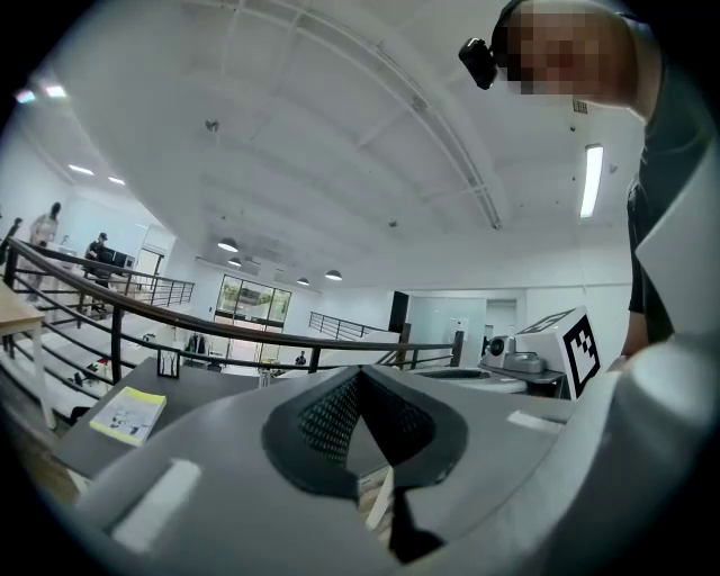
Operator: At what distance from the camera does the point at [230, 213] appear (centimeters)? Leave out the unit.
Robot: 420.8
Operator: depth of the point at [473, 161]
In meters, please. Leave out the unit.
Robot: 1.686
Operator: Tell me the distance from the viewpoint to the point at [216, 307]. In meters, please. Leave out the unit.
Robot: 5.712
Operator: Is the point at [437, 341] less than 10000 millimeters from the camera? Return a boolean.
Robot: true
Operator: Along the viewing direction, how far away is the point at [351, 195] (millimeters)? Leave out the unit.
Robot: 3369
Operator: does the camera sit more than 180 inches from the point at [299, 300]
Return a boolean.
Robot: true
